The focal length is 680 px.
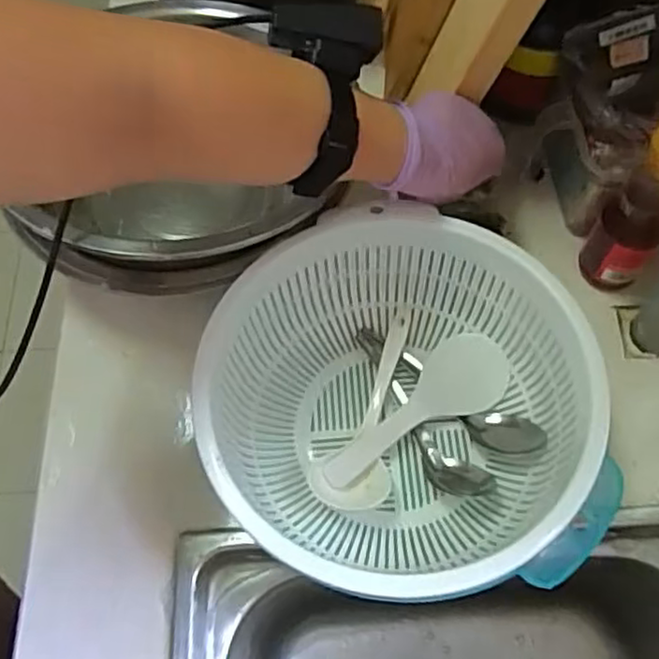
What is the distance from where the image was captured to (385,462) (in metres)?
0.527

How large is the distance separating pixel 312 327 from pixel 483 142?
202 mm

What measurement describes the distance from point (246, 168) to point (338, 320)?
0.742 feet

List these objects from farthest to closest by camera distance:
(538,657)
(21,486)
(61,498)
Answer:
1. (21,486)
2. (538,657)
3. (61,498)

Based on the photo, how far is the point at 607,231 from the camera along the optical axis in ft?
1.798

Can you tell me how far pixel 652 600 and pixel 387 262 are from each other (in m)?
0.365

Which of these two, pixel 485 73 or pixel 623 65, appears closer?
pixel 485 73

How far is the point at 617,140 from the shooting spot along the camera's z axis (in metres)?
0.542

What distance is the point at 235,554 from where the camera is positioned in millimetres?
525

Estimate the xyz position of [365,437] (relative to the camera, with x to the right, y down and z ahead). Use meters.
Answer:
(0.028, 0.085, 0.532)

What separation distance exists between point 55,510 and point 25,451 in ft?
2.957

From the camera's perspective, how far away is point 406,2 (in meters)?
0.637

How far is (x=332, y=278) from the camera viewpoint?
0.565m

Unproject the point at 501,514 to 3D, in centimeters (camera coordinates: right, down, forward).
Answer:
(12.6, 13.6, 50.0)

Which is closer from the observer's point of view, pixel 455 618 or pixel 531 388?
pixel 531 388

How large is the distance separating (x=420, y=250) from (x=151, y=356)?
0.833 feet

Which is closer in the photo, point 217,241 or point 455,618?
point 217,241

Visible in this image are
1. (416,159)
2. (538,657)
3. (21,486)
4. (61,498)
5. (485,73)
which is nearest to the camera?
(416,159)

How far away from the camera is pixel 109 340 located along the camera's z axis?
599 mm

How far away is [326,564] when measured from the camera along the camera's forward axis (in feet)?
1.304

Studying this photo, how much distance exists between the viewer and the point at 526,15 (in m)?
0.452

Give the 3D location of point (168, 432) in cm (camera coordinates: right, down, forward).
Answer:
(-13.9, 8.9, 58.6)

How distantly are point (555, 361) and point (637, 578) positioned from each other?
23.4cm
